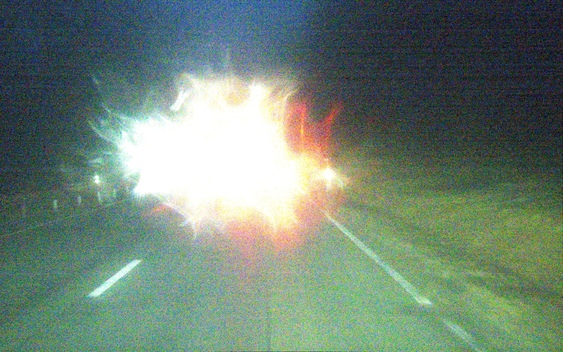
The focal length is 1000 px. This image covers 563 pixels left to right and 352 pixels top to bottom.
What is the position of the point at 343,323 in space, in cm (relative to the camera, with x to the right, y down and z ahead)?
(60, 140, 940)

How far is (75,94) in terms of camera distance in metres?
45.7

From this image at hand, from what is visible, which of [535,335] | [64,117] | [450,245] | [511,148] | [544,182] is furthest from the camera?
[64,117]

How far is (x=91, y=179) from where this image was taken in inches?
1529

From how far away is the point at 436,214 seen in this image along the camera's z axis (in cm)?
2141

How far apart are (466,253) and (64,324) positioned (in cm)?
828

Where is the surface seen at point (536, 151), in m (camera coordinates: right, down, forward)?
(6.33, -0.52, 24.75)

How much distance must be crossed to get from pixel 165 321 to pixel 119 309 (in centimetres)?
85

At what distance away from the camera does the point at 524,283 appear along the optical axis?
11.3 m

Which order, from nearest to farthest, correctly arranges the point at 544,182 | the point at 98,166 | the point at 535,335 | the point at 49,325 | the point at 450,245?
the point at 535,335
the point at 49,325
the point at 450,245
the point at 544,182
the point at 98,166

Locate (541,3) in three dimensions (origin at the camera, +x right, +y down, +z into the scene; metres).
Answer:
(6.25, -4.02, 24.03)

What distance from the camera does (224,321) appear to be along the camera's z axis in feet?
31.5

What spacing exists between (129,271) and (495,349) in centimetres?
670

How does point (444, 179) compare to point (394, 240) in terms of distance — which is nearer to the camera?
point (394, 240)

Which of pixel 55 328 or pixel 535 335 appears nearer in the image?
pixel 535 335

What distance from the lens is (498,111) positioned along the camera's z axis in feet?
97.2

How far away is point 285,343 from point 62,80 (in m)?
38.8

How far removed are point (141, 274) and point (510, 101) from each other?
18.3m

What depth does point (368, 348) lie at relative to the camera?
325 inches

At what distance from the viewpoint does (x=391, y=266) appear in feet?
47.4

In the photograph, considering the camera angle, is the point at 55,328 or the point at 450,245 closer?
the point at 55,328

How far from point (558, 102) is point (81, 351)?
59.4ft

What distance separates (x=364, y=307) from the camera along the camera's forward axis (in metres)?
10.5
